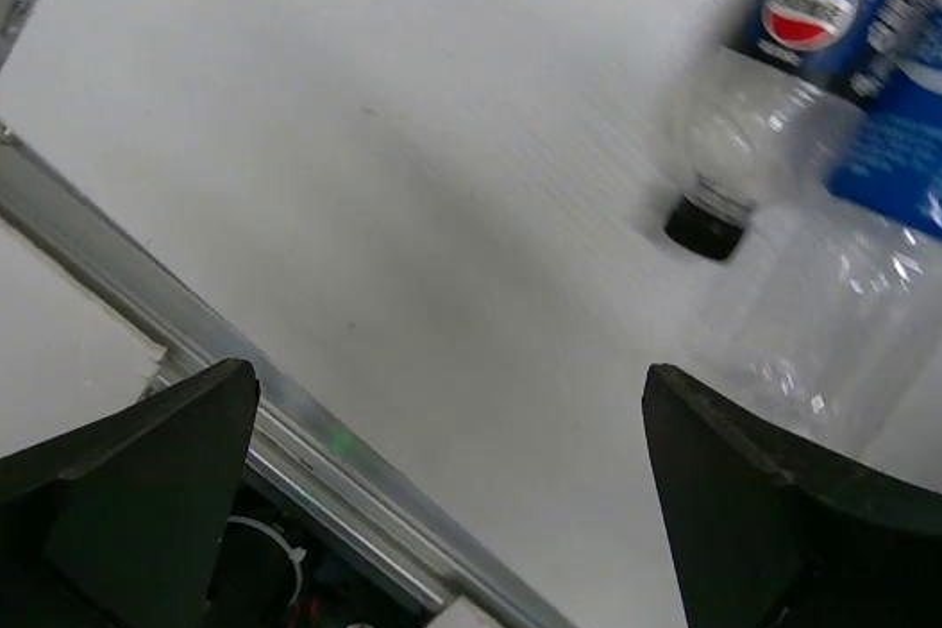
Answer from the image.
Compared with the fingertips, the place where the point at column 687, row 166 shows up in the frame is higher.
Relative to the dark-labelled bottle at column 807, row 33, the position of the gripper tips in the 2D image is lower.
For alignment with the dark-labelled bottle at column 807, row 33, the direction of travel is right.
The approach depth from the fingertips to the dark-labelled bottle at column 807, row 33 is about 13 centimetres.
